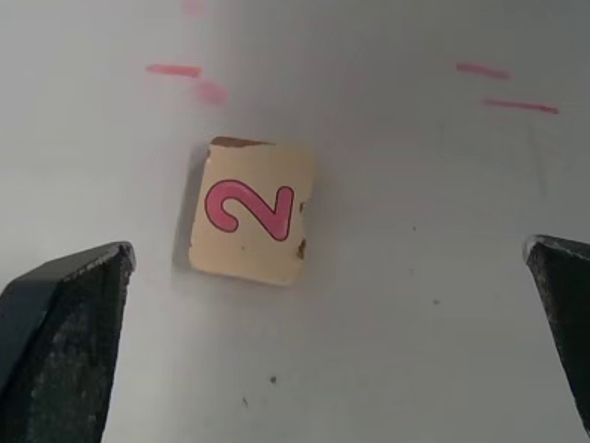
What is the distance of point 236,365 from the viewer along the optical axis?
13.6 centimetres

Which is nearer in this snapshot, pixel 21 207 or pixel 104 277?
pixel 104 277

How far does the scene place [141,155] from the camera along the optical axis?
0.150 metres

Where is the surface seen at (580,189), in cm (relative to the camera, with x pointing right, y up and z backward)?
(7.9, 0.9, -16.5)

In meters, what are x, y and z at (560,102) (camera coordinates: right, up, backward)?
(0.078, 0.035, -0.174)

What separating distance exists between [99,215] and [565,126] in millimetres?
132

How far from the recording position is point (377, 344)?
143 millimetres

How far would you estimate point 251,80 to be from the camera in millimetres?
161

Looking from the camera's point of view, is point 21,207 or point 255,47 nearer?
point 21,207

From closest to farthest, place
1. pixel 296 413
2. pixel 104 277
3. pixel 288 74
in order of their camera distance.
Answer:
pixel 104 277, pixel 296 413, pixel 288 74

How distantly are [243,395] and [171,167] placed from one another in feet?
0.192

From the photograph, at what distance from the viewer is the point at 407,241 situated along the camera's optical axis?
0.500ft

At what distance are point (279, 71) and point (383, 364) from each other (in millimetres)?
82

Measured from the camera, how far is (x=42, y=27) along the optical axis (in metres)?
0.157

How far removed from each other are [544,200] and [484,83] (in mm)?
38

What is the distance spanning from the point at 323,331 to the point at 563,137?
3.58 inches

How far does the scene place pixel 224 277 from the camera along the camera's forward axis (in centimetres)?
14.3

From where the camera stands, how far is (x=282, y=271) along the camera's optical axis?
143mm

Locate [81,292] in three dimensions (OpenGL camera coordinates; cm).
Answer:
(-2.9, -0.9, -7.9)

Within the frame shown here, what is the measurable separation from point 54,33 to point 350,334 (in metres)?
0.112

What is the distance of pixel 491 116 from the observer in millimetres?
169

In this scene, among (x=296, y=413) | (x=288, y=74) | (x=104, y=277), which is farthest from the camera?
(x=288, y=74)
